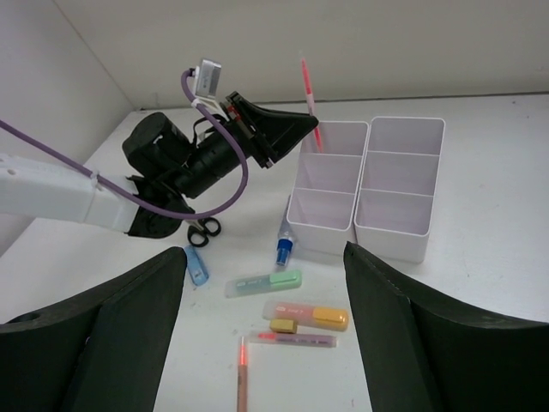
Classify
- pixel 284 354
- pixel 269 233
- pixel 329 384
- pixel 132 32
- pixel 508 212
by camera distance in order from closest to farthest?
pixel 329 384 → pixel 284 354 → pixel 508 212 → pixel 269 233 → pixel 132 32

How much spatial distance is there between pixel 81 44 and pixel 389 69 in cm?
81.1

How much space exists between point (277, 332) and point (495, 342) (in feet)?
1.44

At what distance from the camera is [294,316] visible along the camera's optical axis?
45.6 cm

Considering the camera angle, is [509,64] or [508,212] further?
[509,64]

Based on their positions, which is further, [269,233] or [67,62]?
[67,62]

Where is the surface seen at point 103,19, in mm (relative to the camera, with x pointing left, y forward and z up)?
(429, 831, 469)

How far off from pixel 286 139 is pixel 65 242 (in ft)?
1.81

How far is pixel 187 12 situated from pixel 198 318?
64.1 cm

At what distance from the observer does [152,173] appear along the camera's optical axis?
0.42 metres

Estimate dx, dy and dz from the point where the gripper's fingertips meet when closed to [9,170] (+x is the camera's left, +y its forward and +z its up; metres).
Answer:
(0.252, 0.174, 0.056)

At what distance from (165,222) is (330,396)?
29.7cm

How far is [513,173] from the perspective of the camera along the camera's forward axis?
0.51 metres

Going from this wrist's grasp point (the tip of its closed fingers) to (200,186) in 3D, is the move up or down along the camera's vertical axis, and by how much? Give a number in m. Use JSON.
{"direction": "up", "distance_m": 0.048}

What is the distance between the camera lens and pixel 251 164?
27.66 inches

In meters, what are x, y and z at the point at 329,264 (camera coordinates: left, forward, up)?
(-0.079, 0.503, -0.084)

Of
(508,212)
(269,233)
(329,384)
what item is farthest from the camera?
(269,233)

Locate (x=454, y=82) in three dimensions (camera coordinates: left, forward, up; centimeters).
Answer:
(-34.7, 65.4, 24.4)

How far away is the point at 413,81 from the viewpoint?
68.1cm

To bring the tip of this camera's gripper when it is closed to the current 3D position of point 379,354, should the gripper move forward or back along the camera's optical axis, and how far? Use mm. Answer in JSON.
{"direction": "back", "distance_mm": 49}

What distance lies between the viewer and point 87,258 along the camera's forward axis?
0.66 meters

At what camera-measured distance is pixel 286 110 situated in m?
0.80

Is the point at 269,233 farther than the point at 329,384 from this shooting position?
Yes

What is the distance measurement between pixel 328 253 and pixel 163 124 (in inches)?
11.60

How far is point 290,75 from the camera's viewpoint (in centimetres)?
77.1

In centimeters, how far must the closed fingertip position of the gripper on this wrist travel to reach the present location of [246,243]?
42.8

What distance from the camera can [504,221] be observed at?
466 millimetres
